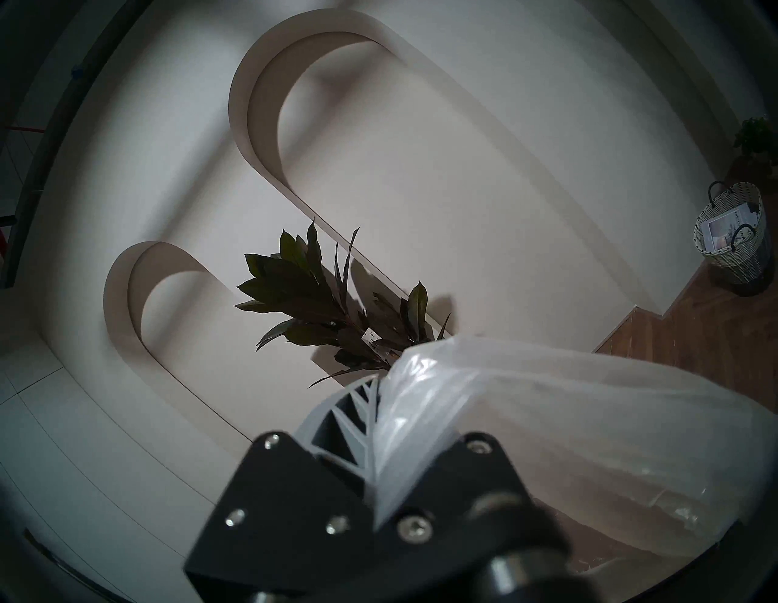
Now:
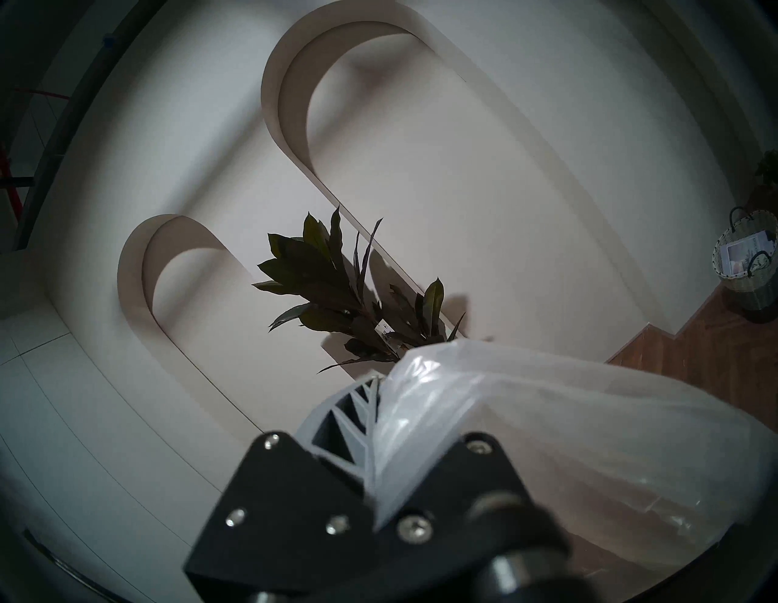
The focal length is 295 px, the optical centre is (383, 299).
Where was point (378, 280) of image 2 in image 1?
[361, 289]
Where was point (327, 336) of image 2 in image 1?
[316, 349]
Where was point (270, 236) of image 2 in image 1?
[247, 257]
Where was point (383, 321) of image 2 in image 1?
[370, 330]
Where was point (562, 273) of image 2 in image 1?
[543, 265]
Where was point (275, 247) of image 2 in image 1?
[253, 267]
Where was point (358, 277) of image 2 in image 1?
[340, 288]
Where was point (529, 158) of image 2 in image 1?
[501, 155]
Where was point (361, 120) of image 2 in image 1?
[331, 131]
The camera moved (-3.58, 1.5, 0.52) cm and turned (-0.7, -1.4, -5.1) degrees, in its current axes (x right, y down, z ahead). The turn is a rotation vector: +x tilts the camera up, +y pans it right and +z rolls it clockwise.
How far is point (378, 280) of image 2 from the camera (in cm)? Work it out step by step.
In image 1: (361, 289)
Lens distortion: small
Without the rotation = (361, 289) rotated by (0.7, 1.4, 5.1) degrees = (369, 284)
Disparity in x = 369 - 378 = -9 px, too small to triangulate
Depth ≈ 126.0 cm
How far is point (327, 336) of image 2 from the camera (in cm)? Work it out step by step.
In image 1: (316, 349)
Lens distortion: small
Without the rotation = (316, 349) rotated by (0.7, 1.4, 5.1) degrees = (320, 339)
Disparity in x = 320 - 327 = -7 px, too small to triangulate
Depth ≈ 136.0 cm
